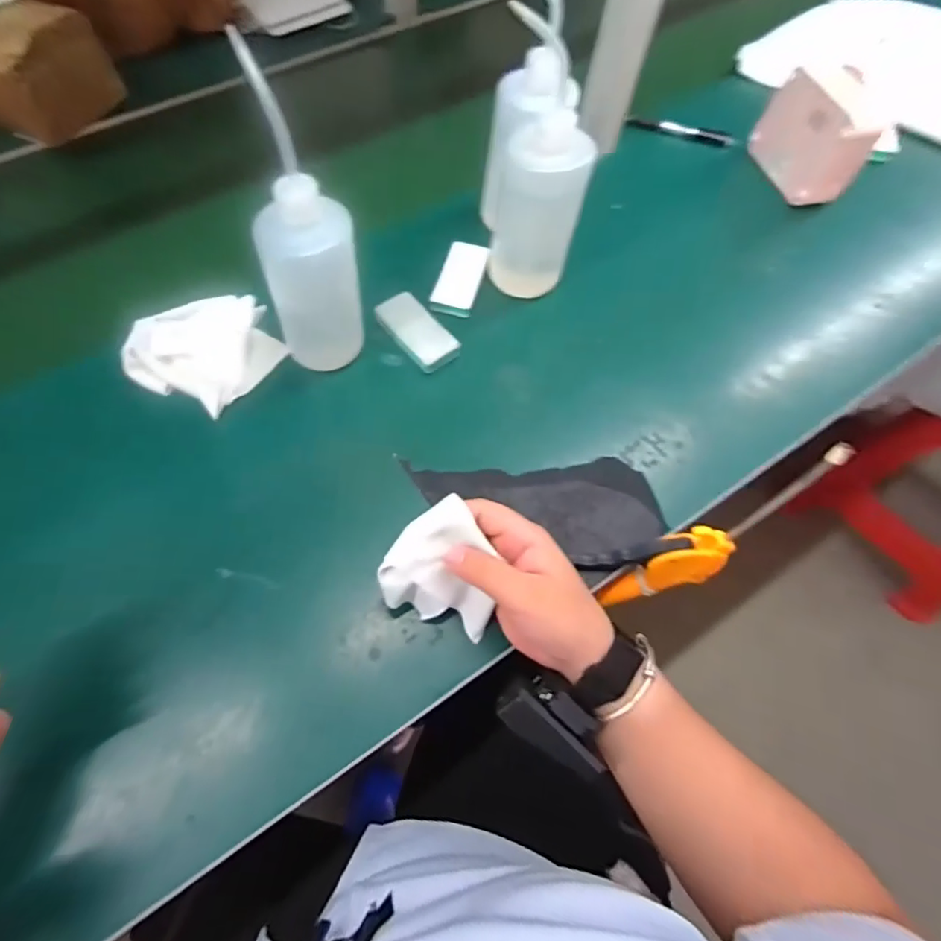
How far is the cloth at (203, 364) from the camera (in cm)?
51.7
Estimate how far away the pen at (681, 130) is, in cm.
69.2
